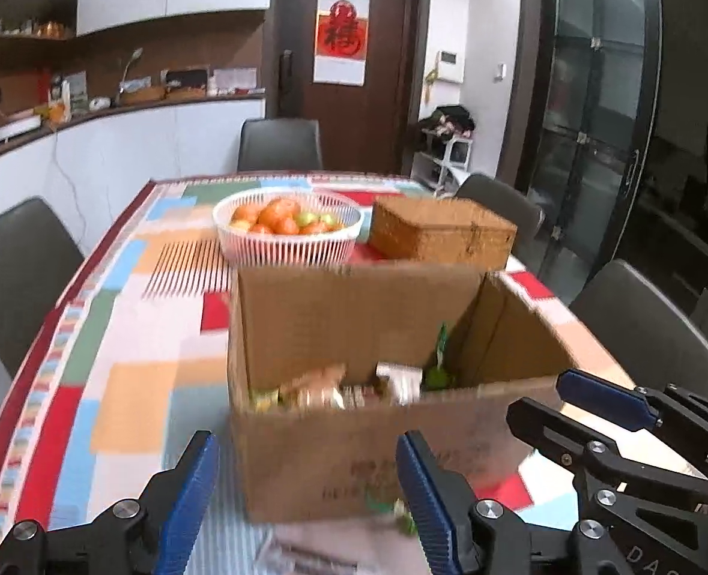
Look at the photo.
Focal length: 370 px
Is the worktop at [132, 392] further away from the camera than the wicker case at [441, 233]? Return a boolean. false
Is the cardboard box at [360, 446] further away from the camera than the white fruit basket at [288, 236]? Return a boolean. false
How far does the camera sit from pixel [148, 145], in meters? 1.623 m
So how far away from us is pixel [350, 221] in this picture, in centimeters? 66.5 cm
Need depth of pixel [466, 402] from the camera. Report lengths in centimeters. 18.9 cm
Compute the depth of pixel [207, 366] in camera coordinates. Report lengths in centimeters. 38.1 cm
